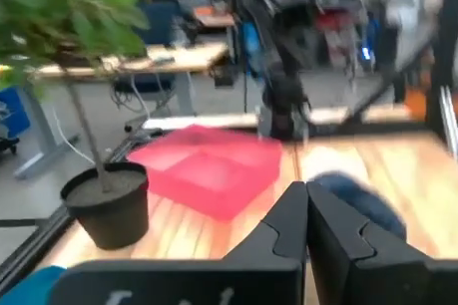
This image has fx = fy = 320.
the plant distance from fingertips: 35 cm
